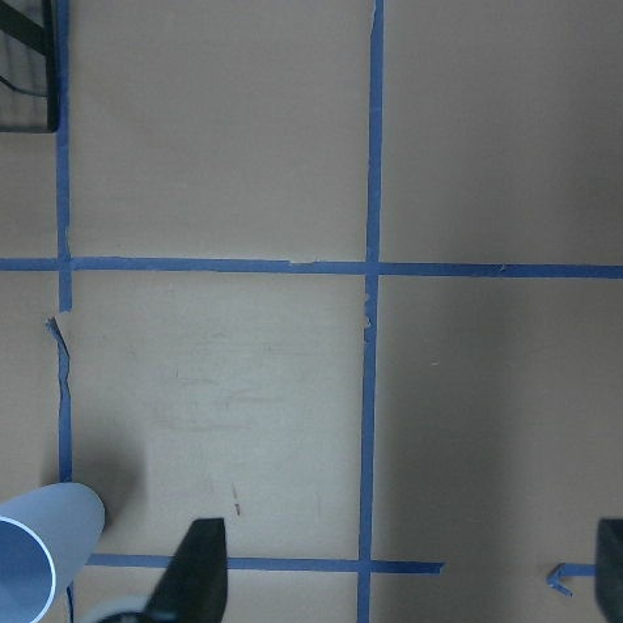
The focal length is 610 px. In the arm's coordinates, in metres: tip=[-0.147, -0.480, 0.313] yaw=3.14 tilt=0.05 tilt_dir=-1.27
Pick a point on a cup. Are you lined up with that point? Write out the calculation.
Cup: pixel (8, 562)
Where the gripper would land: (382, 366)
Gap right in the picture ≈ -0.274 m
Gap up in the picture ≈ -0.133 m
Picture right, in the arm's axes = (cos(yaw), sin(yaw)) = (cos(3.14), sin(3.14)) = (-1.000, 0.002)
Picture up, in the arm's axes = (-sin(yaw), cos(yaw)) = (-0.002, -1.000)
Move = gap right · picture right + gap up · picture up = -0.274 · (-1.000, 0.002) + (-0.133) · (-0.002, -1.000) = (0.274, 0.132) m
New position = tip + move = (-0.147, -0.480) + (0.274, 0.132) = (0.127, -0.348) m
Length of the move = √(0.274² + 0.132²) = 0.304 m
Lined up (within 0.02 m)? 0.304 ≥ 0.02, so no
